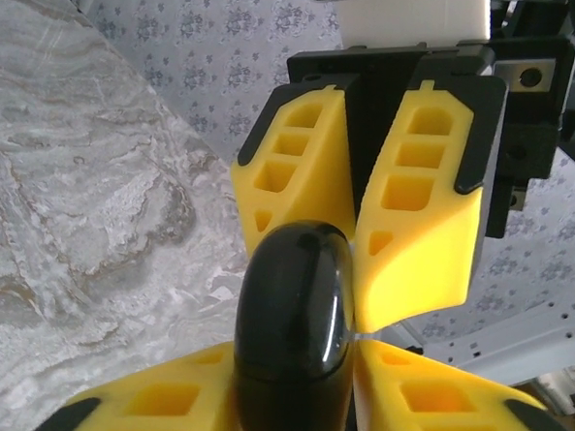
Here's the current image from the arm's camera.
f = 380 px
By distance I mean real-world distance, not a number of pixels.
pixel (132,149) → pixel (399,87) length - 47.0 centimetres
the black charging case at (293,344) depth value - 6.5 centimetres
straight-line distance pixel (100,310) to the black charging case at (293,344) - 36.0 centimetres
